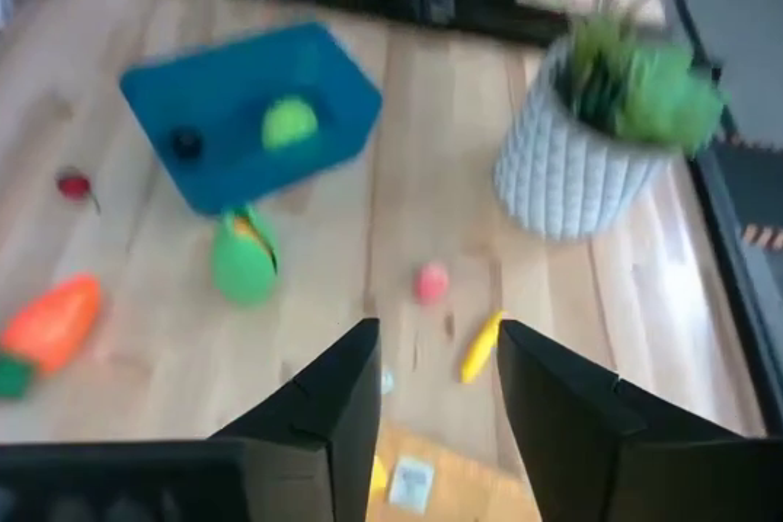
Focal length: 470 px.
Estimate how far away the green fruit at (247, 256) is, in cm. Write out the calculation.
True size ≈ 4.2 cm
Opposite edges: (213, 256), (277, 256)
Apparent size = 277 - 213 = 64 px
Depth = focal length * true size / apparent size = 470 * 4.2 / 64 = 30.8 cm
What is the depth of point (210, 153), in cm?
42.5
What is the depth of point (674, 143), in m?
0.342
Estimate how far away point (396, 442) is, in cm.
32.8
